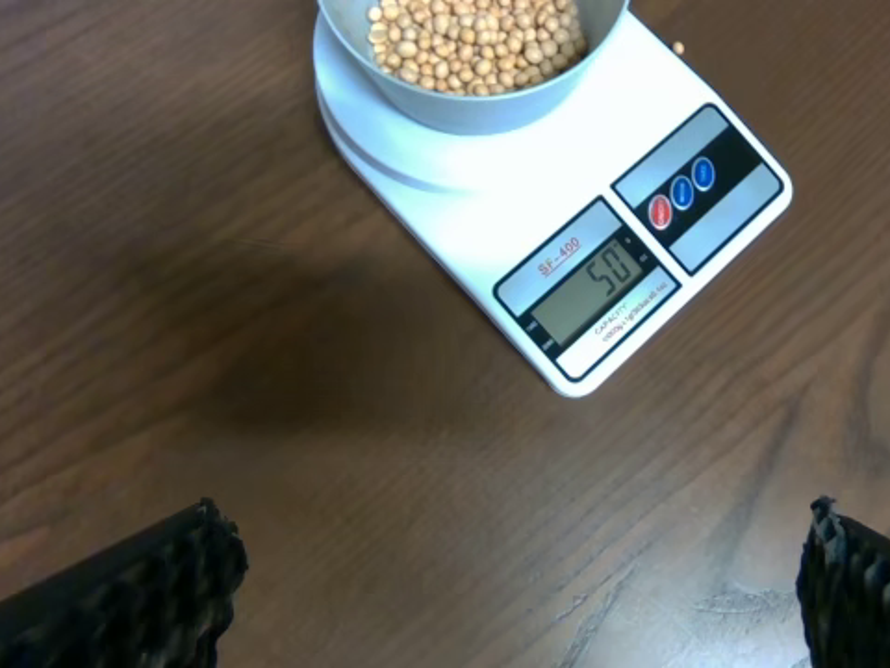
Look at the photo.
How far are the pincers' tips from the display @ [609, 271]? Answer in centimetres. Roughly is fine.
~19 cm
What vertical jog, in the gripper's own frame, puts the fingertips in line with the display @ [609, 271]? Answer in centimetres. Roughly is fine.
down 2 cm
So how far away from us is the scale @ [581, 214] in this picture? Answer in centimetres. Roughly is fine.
~27 cm
